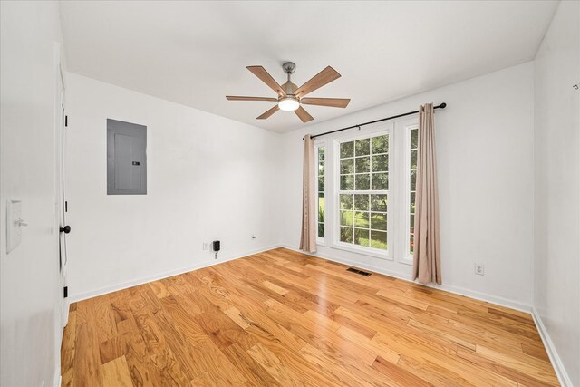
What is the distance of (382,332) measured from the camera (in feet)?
6.50

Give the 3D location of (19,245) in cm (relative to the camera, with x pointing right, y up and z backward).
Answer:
(-79, -15, -65)

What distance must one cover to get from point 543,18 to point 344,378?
121 inches

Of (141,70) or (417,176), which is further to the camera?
(417,176)

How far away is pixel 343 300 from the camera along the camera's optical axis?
99.9 inches

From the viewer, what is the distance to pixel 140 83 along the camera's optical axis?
2.73 m

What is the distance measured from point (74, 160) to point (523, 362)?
177 inches

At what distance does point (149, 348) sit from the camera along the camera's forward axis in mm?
1763

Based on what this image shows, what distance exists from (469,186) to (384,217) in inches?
45.0

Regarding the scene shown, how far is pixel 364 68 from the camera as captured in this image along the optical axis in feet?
7.95

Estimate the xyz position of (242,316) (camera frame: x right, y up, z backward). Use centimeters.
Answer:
(-47, -122, -220)

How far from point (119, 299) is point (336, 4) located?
3557 mm

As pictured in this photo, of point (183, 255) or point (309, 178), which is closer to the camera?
point (183, 255)

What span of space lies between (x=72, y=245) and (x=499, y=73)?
5065 millimetres

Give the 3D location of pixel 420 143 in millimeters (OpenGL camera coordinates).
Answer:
(1676, 638, -2844)

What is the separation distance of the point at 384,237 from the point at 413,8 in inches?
109

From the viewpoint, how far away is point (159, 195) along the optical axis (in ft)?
10.3

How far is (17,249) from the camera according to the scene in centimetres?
64

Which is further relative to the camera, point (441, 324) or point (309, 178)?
point (309, 178)

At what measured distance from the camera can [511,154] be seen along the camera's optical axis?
7.77ft

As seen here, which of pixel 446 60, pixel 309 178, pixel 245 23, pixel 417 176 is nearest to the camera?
pixel 245 23

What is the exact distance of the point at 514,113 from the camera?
2.35 metres

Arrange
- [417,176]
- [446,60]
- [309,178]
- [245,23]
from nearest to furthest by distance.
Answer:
[245,23] → [446,60] → [417,176] → [309,178]
